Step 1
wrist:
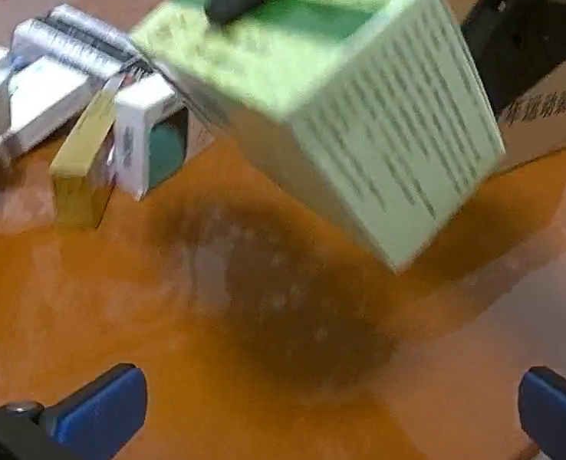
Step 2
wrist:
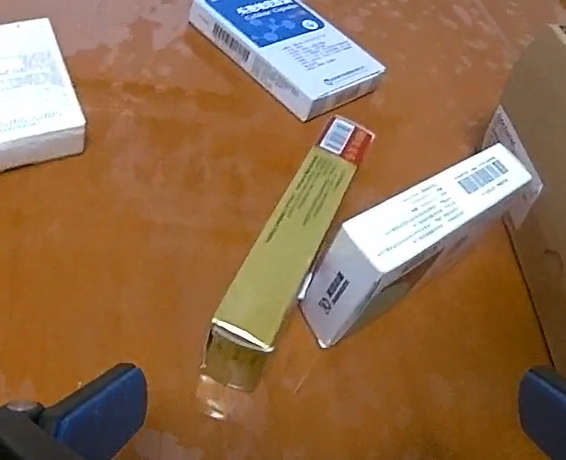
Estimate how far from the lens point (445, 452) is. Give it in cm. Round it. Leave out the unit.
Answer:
23
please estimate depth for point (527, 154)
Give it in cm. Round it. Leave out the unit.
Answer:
29
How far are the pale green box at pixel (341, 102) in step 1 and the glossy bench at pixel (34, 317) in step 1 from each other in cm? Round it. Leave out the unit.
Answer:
20
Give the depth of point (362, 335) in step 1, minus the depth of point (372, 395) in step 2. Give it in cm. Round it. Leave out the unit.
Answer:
4
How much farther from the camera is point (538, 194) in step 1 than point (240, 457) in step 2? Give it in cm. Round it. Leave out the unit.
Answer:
22
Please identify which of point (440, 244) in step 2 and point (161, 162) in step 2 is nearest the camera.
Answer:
point (440, 244) in step 2
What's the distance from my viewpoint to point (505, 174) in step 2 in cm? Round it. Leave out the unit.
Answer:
26
